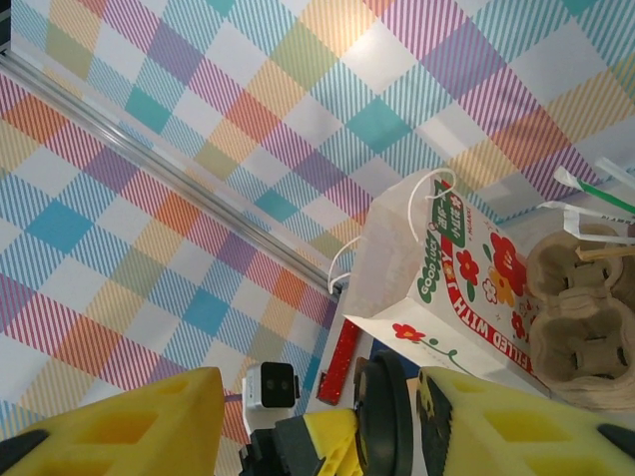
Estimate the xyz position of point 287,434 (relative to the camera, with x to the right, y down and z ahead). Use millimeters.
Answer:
(-24, 153, 302)

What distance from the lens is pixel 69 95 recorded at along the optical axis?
0.862 m

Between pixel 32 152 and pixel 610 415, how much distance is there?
105.8 cm

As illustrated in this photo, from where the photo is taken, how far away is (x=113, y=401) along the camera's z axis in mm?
72

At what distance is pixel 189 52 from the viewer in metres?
0.702

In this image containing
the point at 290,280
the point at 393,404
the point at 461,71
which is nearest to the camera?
the point at 393,404

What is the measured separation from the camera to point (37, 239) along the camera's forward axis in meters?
0.752

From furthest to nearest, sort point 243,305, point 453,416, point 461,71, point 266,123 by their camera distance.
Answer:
point 243,305
point 266,123
point 461,71
point 453,416

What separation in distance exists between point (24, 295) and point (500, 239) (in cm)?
82.1

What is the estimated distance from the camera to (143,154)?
91.8 centimetres

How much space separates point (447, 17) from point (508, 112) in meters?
0.177

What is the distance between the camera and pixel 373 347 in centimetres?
78.3

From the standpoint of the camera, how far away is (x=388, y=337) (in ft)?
1.619

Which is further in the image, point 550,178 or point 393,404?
point 550,178

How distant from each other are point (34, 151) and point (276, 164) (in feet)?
1.648

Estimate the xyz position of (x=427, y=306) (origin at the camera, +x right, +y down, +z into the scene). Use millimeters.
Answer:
(117, 73, 418)

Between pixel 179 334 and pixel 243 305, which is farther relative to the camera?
pixel 243 305

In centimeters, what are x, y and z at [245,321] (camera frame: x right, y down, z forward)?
(-17.6, 20.4, 95.3)

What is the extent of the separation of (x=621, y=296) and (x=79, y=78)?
102.6 cm

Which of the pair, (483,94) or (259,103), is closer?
(483,94)

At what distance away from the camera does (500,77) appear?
1.885 ft

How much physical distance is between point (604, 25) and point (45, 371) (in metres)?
1.005

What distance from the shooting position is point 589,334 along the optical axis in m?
0.451
